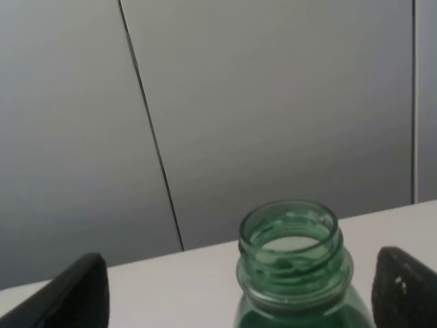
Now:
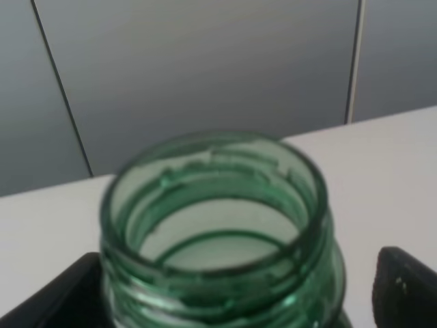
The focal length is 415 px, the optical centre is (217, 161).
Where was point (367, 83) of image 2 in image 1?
[432, 172]
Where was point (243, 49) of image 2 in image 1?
[312, 146]
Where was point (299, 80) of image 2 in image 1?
[365, 170]
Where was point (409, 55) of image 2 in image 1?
out of view
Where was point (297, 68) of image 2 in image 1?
[362, 160]
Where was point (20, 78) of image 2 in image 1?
[136, 174]
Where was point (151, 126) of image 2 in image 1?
[234, 211]
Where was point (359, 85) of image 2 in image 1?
[424, 174]
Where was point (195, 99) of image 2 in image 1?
[272, 187]
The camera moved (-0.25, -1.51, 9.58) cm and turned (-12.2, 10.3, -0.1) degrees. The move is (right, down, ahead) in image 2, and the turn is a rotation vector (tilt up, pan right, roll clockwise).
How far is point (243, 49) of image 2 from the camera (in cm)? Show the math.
Same point in image 1: (312, 146)
Lens distortion: small
With the camera's turn undone = (312, 146) rotated by (12.2, -10.3, 0.1) degrees = (237, 57)
Parallax in y = 57 - 49 = 8 px, too small to triangulate
Estimated depth ≈ 53.9 cm
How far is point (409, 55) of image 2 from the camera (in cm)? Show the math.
Same point in image 1: out of view, so can't triangulate
Estimated depth ≈ 60.6 cm
